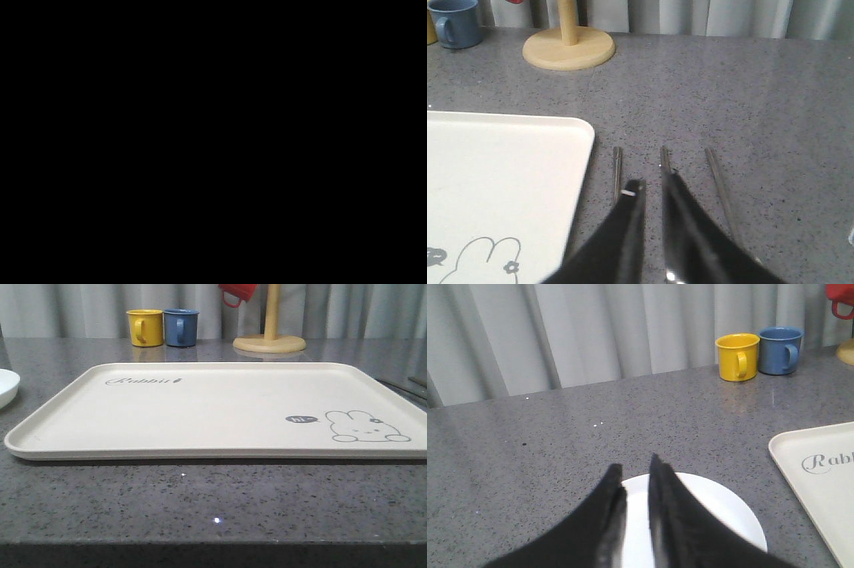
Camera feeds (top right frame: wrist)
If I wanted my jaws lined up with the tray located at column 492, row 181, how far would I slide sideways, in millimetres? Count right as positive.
-158
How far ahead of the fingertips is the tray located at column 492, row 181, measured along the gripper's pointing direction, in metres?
0.220
